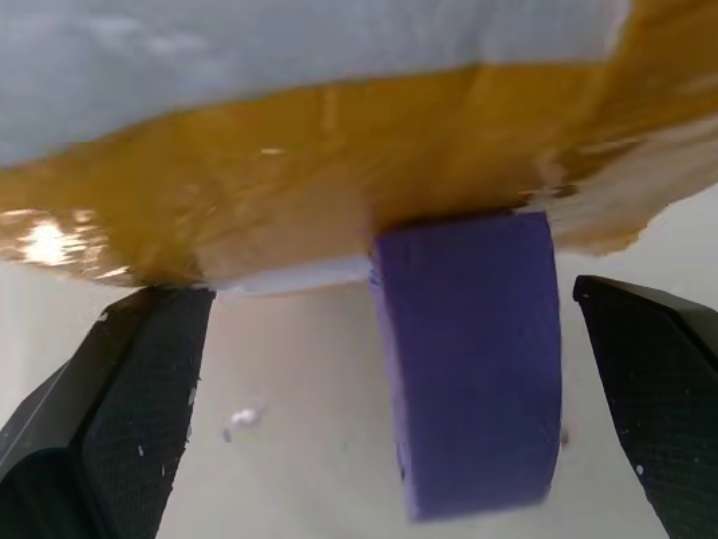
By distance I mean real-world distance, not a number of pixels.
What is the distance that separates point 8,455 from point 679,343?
0.09m

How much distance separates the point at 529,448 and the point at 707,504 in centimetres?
2.3

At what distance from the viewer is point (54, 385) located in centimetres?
6.5

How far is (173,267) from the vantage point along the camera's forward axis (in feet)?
0.27

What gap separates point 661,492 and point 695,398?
1.7 cm

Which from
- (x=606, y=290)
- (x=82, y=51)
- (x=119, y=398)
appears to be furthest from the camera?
(x=606, y=290)

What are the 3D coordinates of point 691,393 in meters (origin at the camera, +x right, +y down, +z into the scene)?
(0.045, 0.017, 0.072)

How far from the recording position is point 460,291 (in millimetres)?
75

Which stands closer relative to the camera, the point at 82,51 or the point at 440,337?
the point at 82,51

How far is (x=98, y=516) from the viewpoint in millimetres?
62

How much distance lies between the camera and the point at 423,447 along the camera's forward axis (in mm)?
82

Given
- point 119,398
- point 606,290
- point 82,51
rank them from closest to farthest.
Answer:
point 82,51 < point 119,398 < point 606,290

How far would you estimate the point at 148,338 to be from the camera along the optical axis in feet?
0.24

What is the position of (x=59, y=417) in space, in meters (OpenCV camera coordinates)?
(-0.035, 0.017, 0.060)

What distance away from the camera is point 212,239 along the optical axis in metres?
0.07

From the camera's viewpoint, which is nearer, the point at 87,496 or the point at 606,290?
the point at 87,496

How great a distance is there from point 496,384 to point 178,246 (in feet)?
0.16

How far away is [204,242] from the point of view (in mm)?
72

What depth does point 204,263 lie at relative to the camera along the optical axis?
8.2 centimetres

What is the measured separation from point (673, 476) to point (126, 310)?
0.08m

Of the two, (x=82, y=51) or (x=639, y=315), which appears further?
(x=639, y=315)

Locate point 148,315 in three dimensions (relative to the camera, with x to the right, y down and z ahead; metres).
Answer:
(-0.031, 0.007, 0.077)
